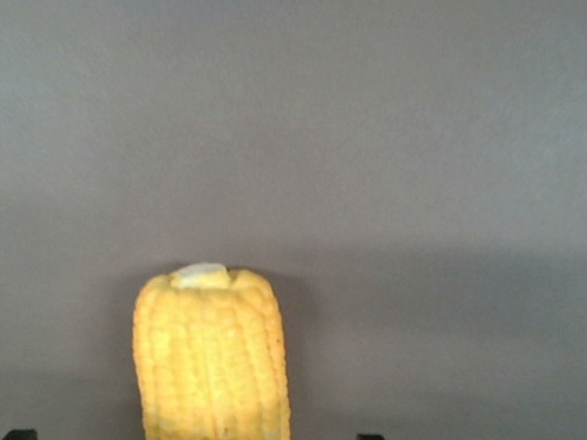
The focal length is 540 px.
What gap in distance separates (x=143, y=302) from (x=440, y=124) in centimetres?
12.3

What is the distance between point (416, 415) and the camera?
0.21 m

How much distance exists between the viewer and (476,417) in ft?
0.70

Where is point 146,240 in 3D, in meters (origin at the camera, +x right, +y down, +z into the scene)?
(-0.055, 0.008, 0.198)

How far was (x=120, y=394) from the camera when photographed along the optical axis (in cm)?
20.2

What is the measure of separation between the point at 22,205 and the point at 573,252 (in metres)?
0.21

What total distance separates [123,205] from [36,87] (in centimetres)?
5.3

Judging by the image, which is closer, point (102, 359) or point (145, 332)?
point (145, 332)

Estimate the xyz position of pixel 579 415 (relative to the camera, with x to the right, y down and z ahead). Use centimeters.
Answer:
(11.1, 7.6, 21.7)

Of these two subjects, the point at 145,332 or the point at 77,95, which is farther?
the point at 77,95

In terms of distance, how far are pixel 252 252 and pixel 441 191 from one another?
7.3 cm

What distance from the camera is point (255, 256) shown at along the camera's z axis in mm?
202

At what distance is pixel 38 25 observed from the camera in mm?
189

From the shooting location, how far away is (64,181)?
194 mm

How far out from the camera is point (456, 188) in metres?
0.21

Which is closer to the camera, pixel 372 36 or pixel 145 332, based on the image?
pixel 145 332

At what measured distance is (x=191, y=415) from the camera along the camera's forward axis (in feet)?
0.52

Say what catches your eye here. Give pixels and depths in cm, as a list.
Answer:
- corn (213, 415): 15.9 cm
